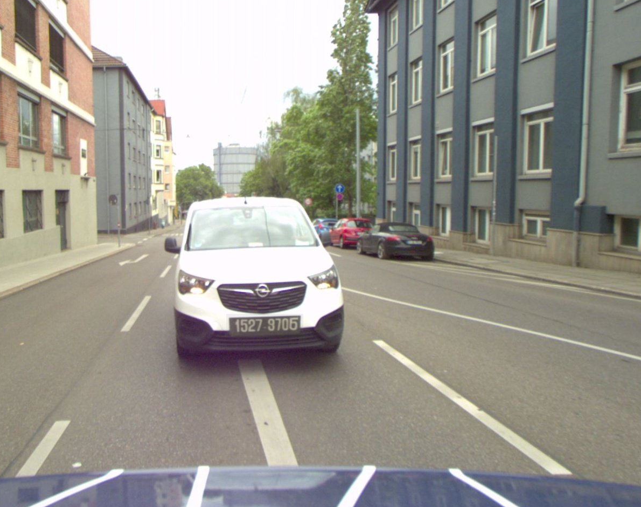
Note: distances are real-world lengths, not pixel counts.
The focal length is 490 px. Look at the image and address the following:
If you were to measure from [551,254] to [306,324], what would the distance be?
13.8m

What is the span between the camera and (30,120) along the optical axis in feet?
53.8

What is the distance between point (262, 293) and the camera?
15.4 feet

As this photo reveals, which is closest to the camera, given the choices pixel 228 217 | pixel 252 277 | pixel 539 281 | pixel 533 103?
pixel 252 277

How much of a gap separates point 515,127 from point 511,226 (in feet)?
10.9

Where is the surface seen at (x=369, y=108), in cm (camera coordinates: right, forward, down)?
(337, 4051, -1160)

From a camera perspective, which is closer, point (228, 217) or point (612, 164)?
point (228, 217)

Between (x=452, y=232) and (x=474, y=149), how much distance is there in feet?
11.7

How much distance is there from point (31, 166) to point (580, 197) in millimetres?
17526

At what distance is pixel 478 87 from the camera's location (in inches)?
803

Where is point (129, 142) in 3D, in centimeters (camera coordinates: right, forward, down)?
(-1628, 3850, -931)

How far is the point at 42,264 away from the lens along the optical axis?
15721mm

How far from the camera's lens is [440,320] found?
27.5 ft

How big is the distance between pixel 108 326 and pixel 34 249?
11678 millimetres

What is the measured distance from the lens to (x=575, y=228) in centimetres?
1588

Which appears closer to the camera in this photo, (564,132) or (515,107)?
(564,132)

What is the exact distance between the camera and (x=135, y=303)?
9308 mm

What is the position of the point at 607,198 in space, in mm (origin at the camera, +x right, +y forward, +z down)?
(7114, 14867, -1496)

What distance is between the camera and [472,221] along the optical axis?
840 inches

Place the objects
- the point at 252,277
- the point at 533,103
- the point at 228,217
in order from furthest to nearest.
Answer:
the point at 533,103 > the point at 228,217 > the point at 252,277

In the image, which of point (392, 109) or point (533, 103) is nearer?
point (533, 103)

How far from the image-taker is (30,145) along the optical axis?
54.2ft

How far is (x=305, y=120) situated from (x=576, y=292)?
40.2m
